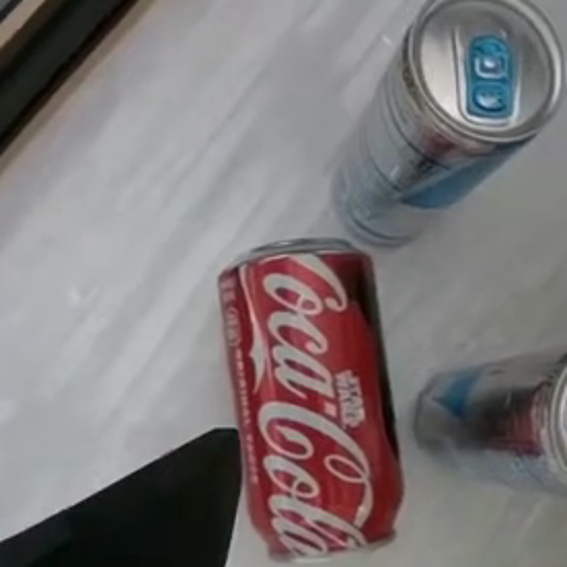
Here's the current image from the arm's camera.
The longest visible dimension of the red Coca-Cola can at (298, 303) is 5 in.
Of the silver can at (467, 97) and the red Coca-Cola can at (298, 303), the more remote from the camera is the red Coca-Cola can.
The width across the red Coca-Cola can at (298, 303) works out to 2 in.
